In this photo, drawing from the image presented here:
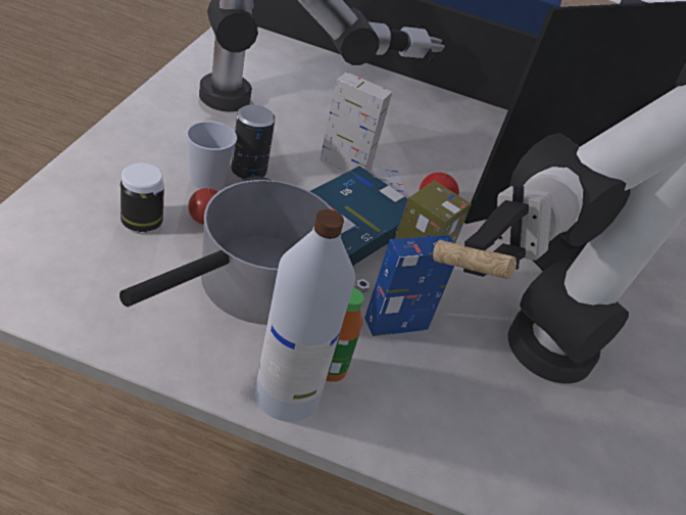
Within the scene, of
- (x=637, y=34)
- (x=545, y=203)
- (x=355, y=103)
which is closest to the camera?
(x=545, y=203)

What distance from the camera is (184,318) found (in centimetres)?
102.2

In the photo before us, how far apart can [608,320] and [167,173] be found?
0.76 metres

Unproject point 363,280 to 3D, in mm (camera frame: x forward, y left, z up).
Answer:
(1139, -33, -37)

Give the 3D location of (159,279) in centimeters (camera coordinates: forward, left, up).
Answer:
(88.1, 22.7, -2.7)

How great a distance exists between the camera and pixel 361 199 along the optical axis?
4.109ft

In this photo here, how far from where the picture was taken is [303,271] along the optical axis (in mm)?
771

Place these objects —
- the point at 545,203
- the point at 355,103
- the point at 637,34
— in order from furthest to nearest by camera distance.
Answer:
the point at 355,103
the point at 637,34
the point at 545,203

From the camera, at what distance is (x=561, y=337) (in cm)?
102.7

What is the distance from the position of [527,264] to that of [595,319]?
28.5 cm

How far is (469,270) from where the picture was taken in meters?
0.77

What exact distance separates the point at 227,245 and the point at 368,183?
11.72 inches

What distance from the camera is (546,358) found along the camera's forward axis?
1059 millimetres

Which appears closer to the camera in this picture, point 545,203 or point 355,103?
point 545,203

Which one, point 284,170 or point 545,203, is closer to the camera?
point 545,203

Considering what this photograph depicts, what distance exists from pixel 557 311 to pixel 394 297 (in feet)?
0.77

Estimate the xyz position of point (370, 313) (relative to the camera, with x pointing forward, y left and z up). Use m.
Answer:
(1.070, -0.040, -0.083)

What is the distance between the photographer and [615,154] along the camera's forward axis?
35.31 inches

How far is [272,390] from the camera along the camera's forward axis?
89.7 cm

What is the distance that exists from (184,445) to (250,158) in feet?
3.01

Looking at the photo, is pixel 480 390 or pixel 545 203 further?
pixel 480 390

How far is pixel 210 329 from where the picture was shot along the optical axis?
101.6cm

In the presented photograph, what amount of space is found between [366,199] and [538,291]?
13.99 inches
